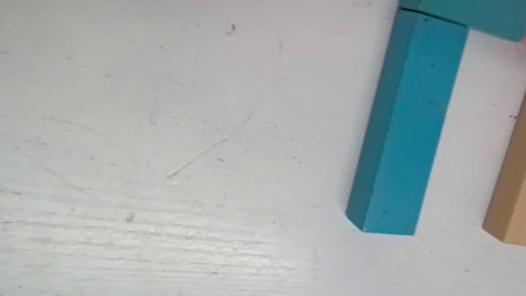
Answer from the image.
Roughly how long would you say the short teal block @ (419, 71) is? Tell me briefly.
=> Tip to tip, the short teal block @ (419, 71) measures about 9 cm.
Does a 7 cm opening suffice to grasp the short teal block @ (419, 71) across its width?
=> Yep.
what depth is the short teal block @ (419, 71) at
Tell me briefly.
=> The range from the camera to the short teal block @ (419, 71) is 22 cm.
